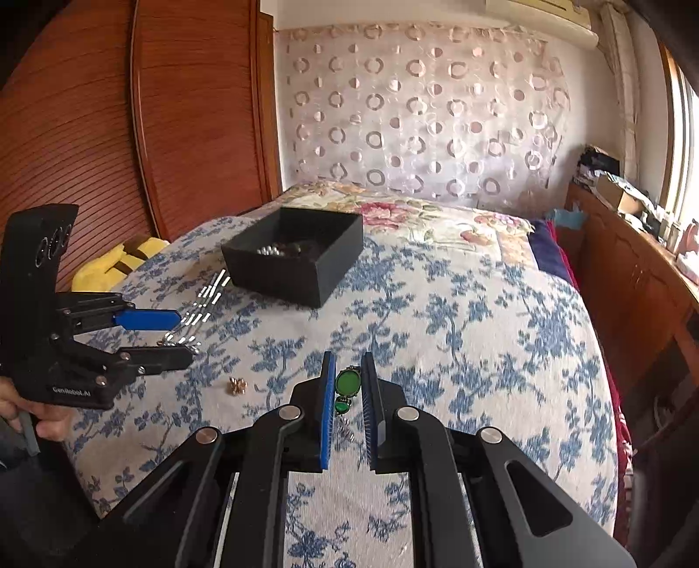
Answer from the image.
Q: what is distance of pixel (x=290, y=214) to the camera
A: Around 36.5 cm.
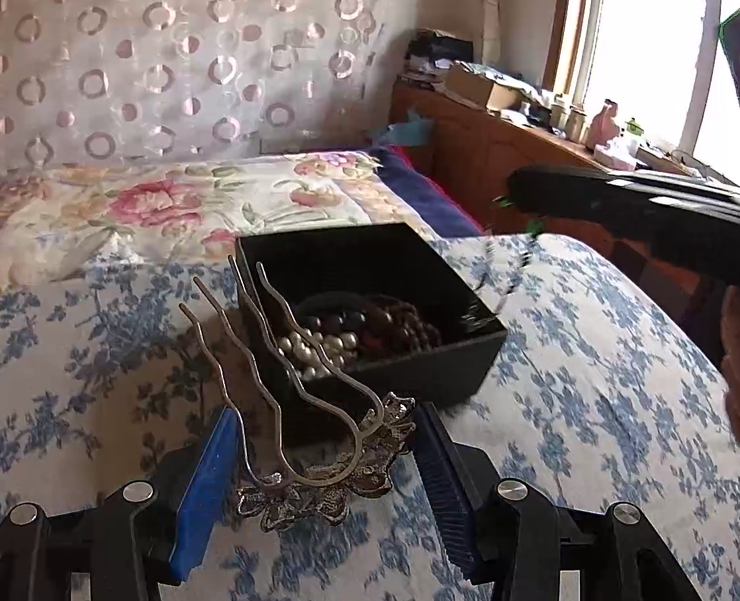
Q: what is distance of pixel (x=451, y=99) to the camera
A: Around 178.6 cm.
